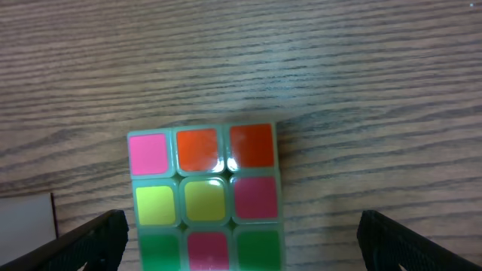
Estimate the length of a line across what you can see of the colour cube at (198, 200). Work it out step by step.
Real size ≈ 5.4 cm
Edges: (134, 204), (280, 195)
Apparent size = sqrt((280 - 134)^2 + (204 - 195)^2) = 146 px
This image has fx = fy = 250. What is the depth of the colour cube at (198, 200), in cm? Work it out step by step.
Depth = focal length * real size / apparent size = 250 * 5.4 / 146 = 9.2 cm
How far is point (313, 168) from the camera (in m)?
0.14
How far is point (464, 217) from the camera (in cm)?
13.0
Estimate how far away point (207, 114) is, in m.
0.14
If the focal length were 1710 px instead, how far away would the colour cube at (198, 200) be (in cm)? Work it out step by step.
Depth = focal length * real size / apparent size = 1710 * 5.4 / 146 = 63.2 cm
